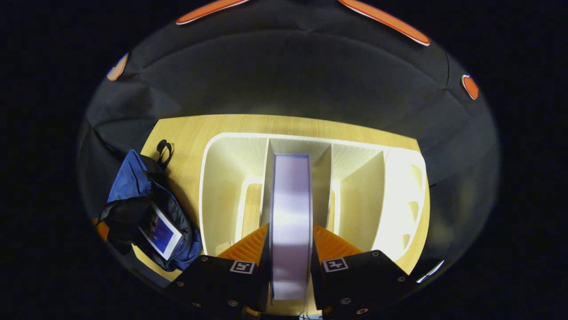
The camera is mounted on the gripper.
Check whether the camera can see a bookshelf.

yes

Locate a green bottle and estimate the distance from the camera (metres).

I don't see any green bottle in this image.

